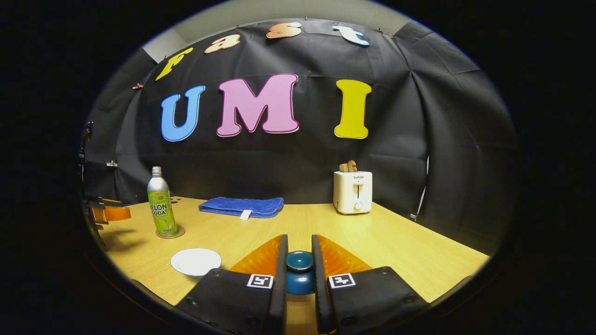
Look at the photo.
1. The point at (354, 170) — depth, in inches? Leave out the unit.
23.3
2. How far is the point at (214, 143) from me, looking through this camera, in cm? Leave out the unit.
62.6
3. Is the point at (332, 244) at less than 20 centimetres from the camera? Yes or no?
Yes
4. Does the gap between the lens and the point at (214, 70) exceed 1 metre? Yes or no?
No
